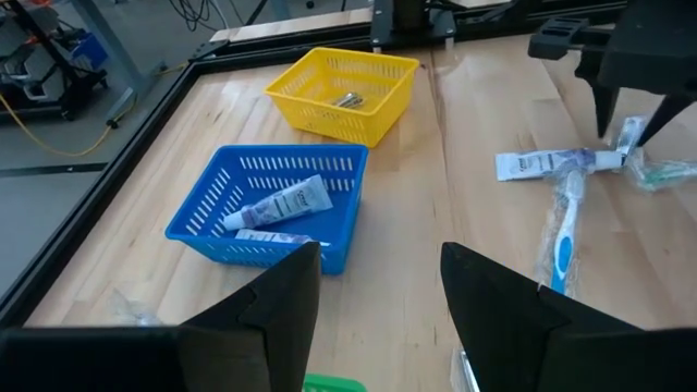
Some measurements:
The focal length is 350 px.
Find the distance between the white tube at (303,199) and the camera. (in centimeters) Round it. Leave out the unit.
33

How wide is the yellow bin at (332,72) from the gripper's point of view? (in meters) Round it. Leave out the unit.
0.15

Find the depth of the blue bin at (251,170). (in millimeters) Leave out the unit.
360

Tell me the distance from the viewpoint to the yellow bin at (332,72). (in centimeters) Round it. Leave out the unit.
46

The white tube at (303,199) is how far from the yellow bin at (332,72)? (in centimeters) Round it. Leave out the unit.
21

